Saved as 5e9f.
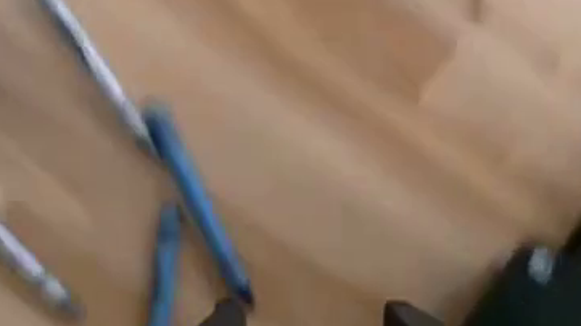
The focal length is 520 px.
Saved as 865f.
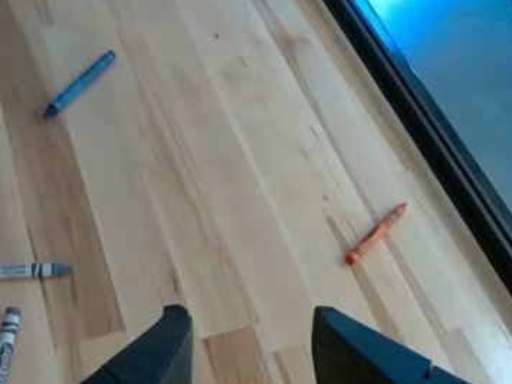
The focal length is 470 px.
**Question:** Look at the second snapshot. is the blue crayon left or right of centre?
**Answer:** Left

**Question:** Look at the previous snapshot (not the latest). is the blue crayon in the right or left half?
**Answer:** Left

